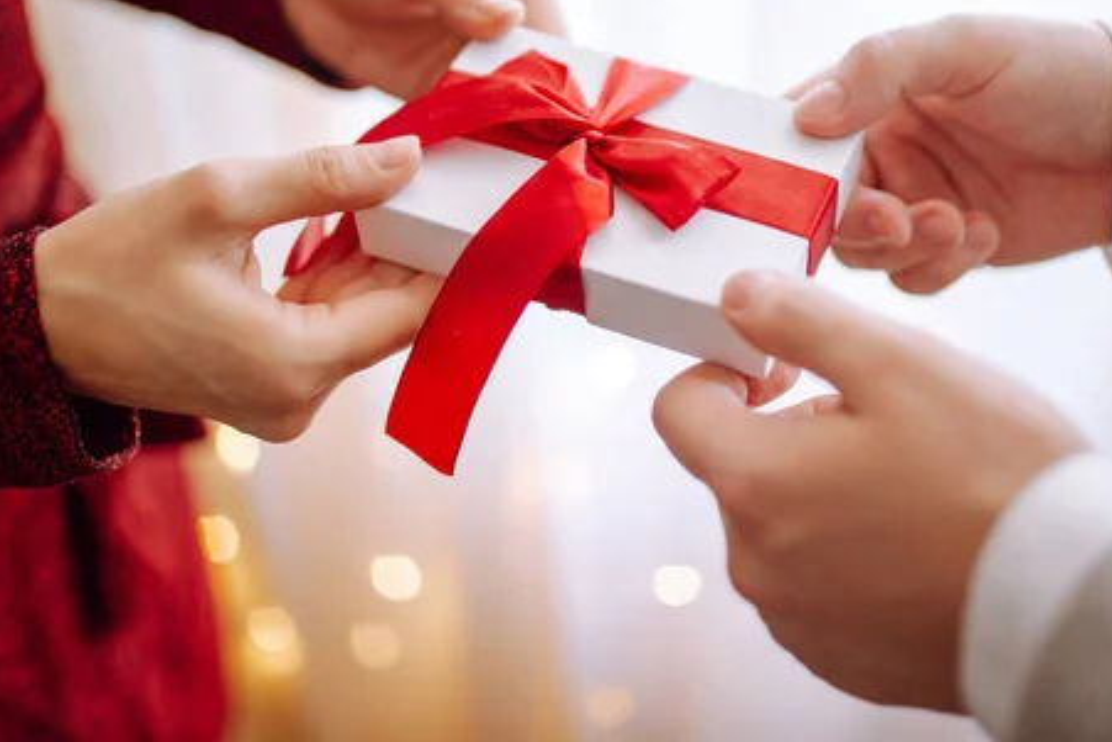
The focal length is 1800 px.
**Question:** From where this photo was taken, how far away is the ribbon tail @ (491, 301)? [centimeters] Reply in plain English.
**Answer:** Looking through the camera, the ribbon tail @ (491, 301) is about 51.9 centimeters away.

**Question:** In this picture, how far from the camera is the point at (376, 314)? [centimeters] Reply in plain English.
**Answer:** The estimated depth of the point at (376, 314) from the camera is 52.9 centimeters.

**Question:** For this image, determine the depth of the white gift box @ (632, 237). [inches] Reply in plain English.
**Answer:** The distance from the camera to the white gift box @ (632, 237) is 20.7 inches.

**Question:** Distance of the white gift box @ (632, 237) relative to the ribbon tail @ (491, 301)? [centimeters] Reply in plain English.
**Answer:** Going straight from the ribbon tail @ (491, 301) to the white gift box @ (632, 237) covers 4.5 centimeters.

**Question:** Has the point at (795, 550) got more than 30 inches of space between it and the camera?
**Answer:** no

